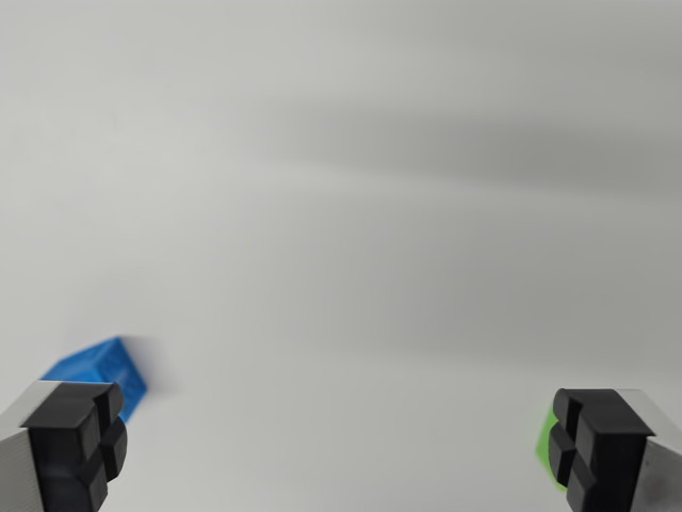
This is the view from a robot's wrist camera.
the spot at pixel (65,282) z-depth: 42.6 cm
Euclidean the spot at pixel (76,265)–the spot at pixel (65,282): 1.7 cm
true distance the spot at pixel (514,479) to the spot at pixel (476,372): 11.3 cm
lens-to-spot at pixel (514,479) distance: 49.2 cm
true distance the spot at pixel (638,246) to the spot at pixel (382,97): 24.2 cm
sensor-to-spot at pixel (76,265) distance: 42.3 cm
